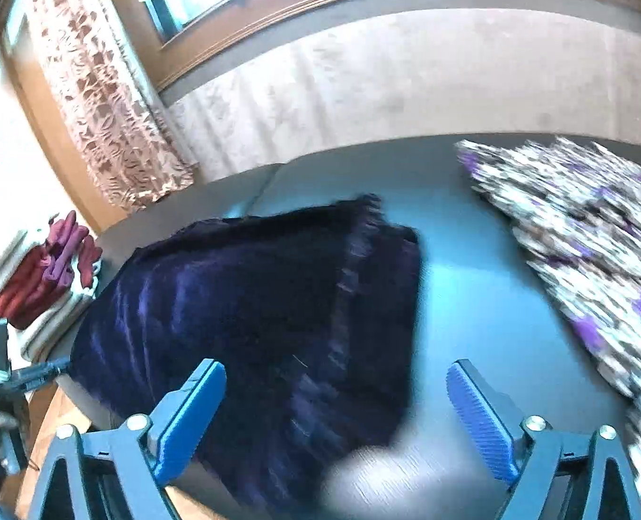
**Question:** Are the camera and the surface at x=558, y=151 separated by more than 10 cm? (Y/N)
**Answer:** Y

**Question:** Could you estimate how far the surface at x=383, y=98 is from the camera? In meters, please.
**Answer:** The depth is 0.569 m.

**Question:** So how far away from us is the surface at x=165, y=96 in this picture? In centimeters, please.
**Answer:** It's 70.2 cm away.

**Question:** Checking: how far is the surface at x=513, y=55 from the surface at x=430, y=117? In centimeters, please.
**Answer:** 25.2 cm

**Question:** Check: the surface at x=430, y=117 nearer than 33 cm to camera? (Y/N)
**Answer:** N

